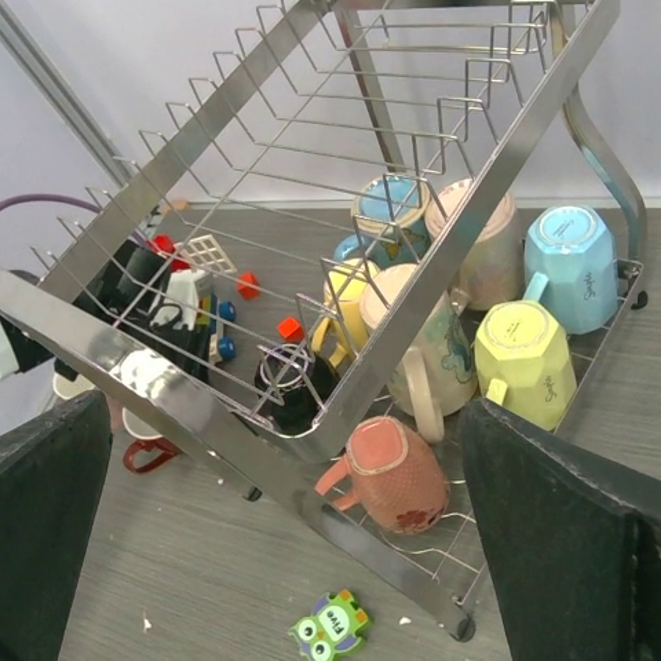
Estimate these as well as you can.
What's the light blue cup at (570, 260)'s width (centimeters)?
7.8 cm.

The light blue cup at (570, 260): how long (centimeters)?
12.1 cm.

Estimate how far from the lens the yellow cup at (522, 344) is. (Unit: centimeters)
47.6 cm.

